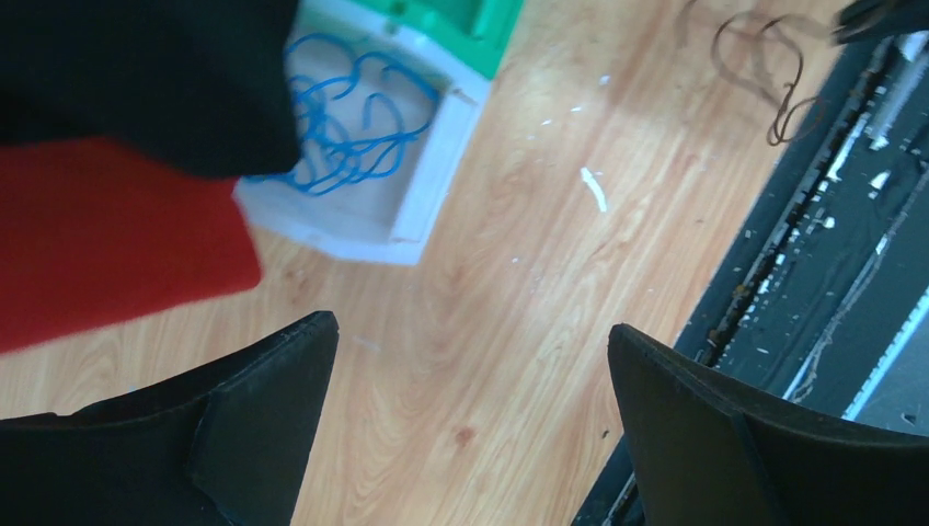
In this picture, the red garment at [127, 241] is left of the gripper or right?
To reach the red garment at [127, 241], the hand has to go left.
